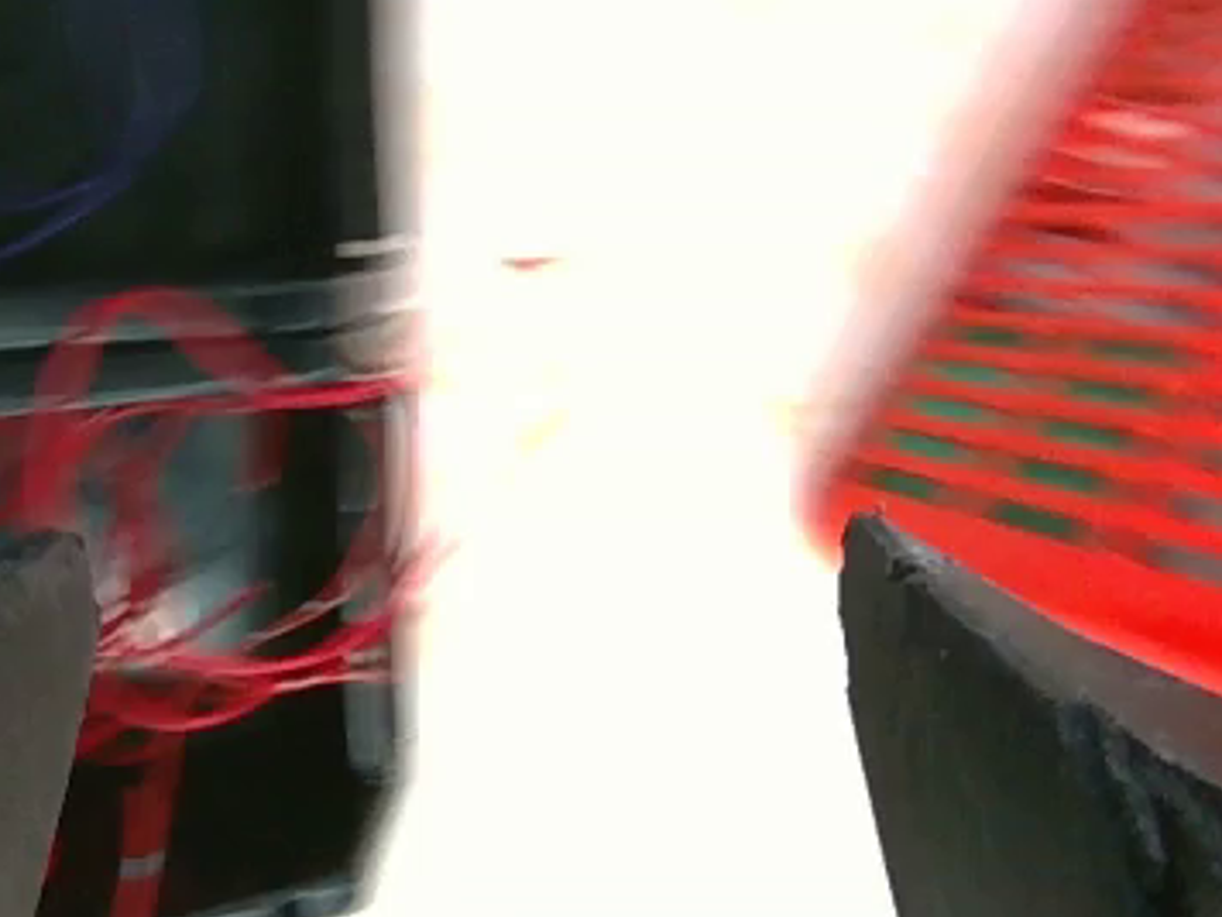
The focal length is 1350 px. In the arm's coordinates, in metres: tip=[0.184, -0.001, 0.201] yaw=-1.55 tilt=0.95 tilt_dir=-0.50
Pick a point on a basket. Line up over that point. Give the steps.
Basket: at (1206, 400)
Where the gripper would land: (22, 416)
Offset right in the picture ≈ 0.278 m
Offset up in the picture ≈ -0.004 m
Picture right, in the arm's axes = (cos(yaw), sin(yaw)) = (cos(-1.55), sin(-1.55)) = (0.021, -1.000)
Picture up, in the arm's axes = (-sin(yaw), cos(yaw)) = (1.000, 0.021)
Move = offset right × picture right + offset up × picture up = 0.278 × (0.021, -1.000) + (-0.004) × (1.000, 0.021) = (0.002, -0.278) m
Goal = tip + move = (0.184, -0.001) + (0.002, -0.278) = (0.186, -0.279) m
Distance to move = √(0.002² + (-0.278)²) = 0.278 m
Lined up before the move (within 0.02 m)? 0.278 ≥ 0.02, so no
